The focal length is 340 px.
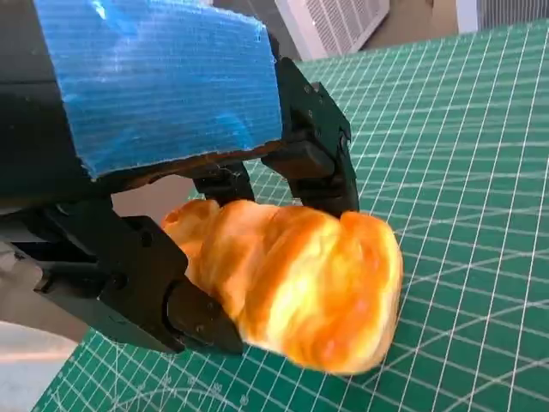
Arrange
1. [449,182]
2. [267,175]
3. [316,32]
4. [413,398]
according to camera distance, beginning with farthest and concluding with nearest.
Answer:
1. [316,32]
2. [267,175]
3. [449,182]
4. [413,398]

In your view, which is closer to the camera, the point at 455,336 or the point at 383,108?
the point at 455,336

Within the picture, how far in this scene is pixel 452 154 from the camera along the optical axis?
0.163 m

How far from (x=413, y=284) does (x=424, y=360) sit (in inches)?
1.13

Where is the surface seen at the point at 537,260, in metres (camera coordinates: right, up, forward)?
(0.094, -0.019, 0.118)

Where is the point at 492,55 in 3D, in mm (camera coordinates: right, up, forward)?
(125, 87, 190)

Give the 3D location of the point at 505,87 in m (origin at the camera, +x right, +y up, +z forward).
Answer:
(0.120, 0.063, 0.172)

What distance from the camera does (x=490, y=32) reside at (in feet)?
0.665

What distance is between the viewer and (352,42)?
129.7cm

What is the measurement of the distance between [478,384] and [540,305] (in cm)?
3.4

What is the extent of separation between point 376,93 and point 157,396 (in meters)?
0.215

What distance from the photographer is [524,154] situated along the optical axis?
0.475 ft

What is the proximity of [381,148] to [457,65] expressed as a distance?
2.83 inches

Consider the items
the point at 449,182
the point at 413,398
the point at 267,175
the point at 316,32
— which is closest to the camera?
the point at 413,398

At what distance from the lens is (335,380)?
126 mm

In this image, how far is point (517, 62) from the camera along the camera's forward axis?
0.178 metres

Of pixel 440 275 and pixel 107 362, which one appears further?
pixel 107 362

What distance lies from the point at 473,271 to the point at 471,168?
53 mm

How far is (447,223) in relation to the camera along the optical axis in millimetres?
143

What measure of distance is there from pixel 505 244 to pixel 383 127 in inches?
3.83

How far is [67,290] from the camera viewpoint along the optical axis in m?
0.077

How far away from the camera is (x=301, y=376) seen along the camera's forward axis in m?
0.133

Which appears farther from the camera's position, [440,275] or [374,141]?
[374,141]
